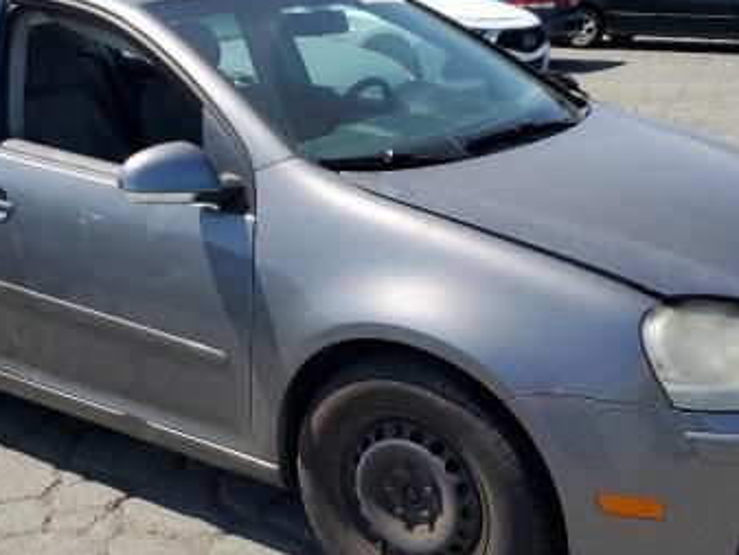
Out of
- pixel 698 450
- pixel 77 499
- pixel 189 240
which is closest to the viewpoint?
pixel 698 450

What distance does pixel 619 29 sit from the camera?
656 inches

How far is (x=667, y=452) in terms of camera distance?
8.23ft

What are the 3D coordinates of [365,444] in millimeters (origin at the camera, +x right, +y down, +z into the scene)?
(-12, 419, 2877)

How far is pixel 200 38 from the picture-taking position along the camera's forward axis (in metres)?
3.24

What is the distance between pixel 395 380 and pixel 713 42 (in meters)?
16.0

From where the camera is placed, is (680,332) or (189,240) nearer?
(680,332)

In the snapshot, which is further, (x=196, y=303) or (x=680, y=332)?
(x=196, y=303)

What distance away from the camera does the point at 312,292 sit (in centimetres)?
281

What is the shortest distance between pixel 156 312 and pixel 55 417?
1.25m

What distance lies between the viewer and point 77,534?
3.34 metres

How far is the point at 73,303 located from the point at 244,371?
637 millimetres

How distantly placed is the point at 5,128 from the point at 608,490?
2.10 meters

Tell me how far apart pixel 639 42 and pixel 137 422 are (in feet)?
51.7

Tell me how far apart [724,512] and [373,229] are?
1.02 metres

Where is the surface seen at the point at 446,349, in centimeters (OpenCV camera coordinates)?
(17, 16, 261)

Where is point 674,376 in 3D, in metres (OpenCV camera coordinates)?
(0.66, 0.21, 2.51)

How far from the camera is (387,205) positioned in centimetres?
281

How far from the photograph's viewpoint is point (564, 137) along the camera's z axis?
3504 millimetres

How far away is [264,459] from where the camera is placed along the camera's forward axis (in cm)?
307

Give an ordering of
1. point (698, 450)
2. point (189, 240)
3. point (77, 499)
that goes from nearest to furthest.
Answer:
point (698, 450), point (189, 240), point (77, 499)

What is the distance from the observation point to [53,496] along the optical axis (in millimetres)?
3568

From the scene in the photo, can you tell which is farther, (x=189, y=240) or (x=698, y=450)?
(x=189, y=240)
